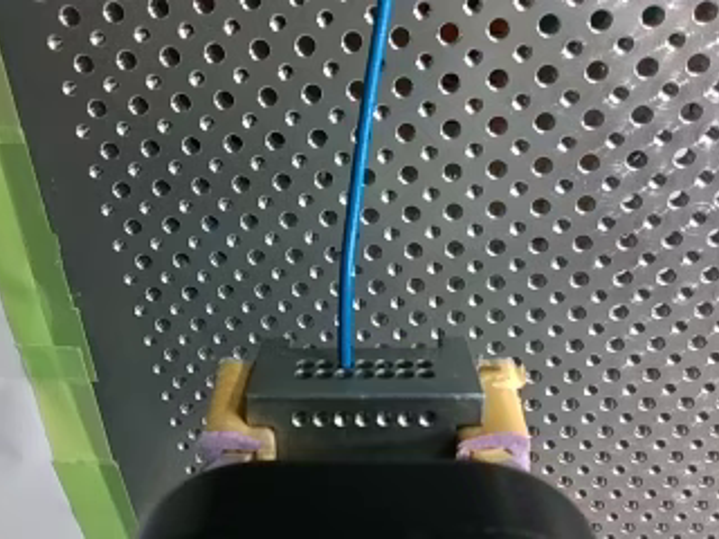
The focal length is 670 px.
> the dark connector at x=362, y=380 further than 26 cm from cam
no
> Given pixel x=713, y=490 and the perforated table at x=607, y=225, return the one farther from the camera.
pixel x=713, y=490
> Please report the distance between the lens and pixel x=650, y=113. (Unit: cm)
29 cm
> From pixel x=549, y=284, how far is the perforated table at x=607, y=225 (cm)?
4 cm
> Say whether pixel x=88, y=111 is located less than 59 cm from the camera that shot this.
yes
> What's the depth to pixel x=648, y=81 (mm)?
284 mm
